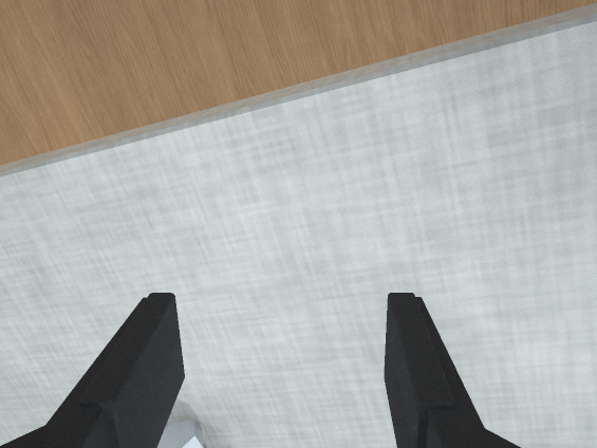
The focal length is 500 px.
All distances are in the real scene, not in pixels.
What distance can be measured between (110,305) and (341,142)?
15.3cm

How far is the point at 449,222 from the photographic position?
0.648ft

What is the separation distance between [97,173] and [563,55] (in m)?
0.192

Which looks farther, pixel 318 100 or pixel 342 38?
pixel 342 38

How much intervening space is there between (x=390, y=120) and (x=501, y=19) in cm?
79.6

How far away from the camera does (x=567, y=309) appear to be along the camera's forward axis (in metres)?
0.202

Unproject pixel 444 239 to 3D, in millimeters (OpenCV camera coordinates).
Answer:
(59, 6, 201)

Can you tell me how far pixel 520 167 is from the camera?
0.182 m

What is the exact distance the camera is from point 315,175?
0.665 ft

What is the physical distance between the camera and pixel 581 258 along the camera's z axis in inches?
7.53

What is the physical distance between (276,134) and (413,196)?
0.195 feet

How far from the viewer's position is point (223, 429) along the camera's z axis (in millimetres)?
285

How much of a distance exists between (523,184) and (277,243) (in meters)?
0.102

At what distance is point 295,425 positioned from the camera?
269mm

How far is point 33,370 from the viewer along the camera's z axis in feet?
0.989

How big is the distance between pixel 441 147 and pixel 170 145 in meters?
0.110

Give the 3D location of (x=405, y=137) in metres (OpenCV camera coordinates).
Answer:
(0.040, -0.032, 0.187)

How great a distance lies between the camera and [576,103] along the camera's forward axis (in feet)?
0.551

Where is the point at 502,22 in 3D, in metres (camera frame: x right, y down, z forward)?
(0.348, -0.344, 0.851)
